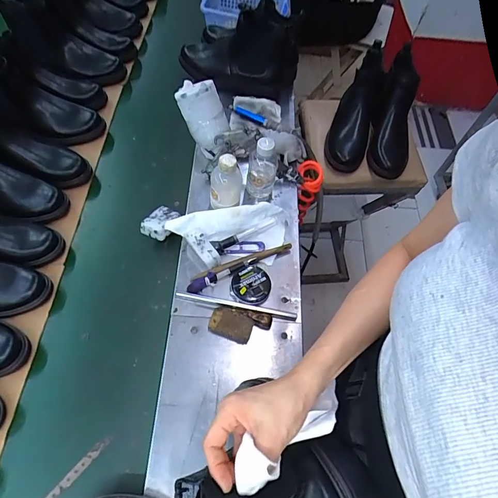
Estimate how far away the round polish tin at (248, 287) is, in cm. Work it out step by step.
Edge pixels: (230, 284), (271, 284)
Actual size ≈ 7.4 cm
Apparent size = 271 - 230 = 41 px
Focal length ≈ 360 px
Distance = focal length × actual size / apparent size = 360 × 7.4 / 41 = 65.0 cm
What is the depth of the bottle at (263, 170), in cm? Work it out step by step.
Edge pixels: (266, 136), (258, 202)
Actual size ≈ 12.9 cm
Apparent size = √((266 - 258)² + (202 - 136)²) = 66 px
Distance = focal length × actual size / apparent size = 360 × 12.9 / 66 = 70.4 cm
